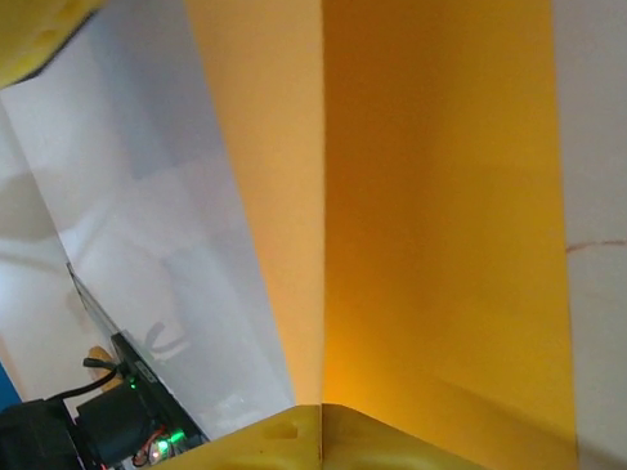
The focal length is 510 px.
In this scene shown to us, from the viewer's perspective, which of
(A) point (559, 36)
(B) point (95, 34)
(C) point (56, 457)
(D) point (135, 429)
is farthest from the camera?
(D) point (135, 429)

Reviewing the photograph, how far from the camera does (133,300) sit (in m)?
0.384

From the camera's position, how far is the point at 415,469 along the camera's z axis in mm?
70

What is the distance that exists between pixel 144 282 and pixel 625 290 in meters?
0.296

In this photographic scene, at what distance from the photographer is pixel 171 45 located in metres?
0.154

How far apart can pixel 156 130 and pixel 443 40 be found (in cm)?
14.3

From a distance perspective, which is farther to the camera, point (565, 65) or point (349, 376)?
point (349, 376)

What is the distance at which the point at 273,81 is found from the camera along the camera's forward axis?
0.116m

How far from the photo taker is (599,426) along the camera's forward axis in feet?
0.260

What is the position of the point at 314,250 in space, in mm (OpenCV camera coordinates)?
(0, 4, 130)

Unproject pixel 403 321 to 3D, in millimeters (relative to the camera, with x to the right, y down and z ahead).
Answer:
(19, 19, 109)

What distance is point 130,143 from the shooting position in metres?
0.229

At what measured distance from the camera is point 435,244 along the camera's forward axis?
0.301 ft

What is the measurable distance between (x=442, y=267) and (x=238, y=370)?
0.158 meters

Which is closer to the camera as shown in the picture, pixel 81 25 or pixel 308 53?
pixel 308 53

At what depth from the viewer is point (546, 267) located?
2.95 inches

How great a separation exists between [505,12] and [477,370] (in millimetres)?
63

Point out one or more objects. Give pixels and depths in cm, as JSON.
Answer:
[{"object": "paper", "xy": [421, 171], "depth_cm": 8.8}]
